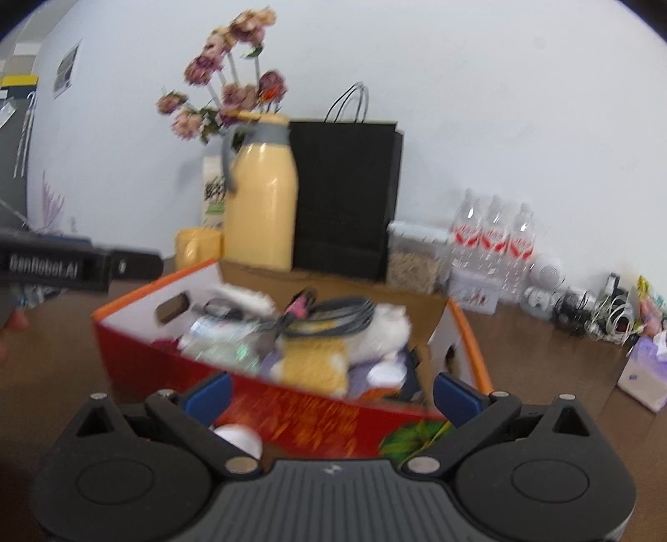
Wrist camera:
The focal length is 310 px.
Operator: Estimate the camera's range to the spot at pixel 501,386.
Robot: 318 millimetres.
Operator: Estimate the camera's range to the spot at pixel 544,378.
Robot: 340 millimetres.
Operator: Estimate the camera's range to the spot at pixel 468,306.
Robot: 551 millimetres.
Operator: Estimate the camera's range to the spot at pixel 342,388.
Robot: 225 millimetres.
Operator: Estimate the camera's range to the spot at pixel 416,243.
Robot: 555 millimetres.
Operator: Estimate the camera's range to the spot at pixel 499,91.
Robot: 500 millimetres.
